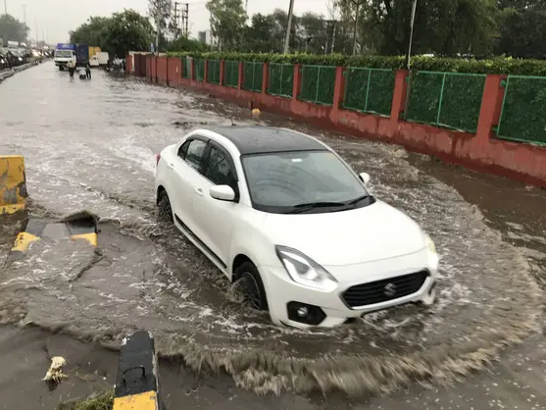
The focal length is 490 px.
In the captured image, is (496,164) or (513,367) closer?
(513,367)

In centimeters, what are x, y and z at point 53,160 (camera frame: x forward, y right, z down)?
(1152, -514, -104)

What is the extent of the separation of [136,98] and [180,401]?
1101 inches

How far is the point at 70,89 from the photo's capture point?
32.8 m

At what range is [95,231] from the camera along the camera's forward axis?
269 inches

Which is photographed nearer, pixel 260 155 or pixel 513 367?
pixel 513 367

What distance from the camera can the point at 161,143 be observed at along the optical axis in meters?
14.4

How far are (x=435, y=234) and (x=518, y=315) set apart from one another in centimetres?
240

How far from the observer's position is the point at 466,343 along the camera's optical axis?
4.28 m

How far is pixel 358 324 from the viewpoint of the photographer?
13.6ft

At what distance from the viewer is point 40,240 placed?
618 cm

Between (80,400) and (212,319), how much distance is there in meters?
1.44

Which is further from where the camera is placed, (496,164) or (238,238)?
(496,164)

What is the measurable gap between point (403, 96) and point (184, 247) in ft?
34.5

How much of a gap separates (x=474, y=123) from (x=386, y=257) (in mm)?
9072

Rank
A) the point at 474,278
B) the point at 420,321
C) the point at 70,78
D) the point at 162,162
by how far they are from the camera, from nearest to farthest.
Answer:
the point at 420,321 < the point at 474,278 < the point at 162,162 < the point at 70,78

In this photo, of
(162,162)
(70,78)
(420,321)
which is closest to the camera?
(420,321)

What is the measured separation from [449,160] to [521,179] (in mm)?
2268

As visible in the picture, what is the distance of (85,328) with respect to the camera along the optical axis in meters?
4.32

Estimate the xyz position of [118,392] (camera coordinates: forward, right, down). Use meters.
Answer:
(2.30, -0.72, 0.88)

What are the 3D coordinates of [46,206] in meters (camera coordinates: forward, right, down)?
(7.88, -3.63, 0.02)

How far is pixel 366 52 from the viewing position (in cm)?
4820

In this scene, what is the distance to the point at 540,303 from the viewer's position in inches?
203
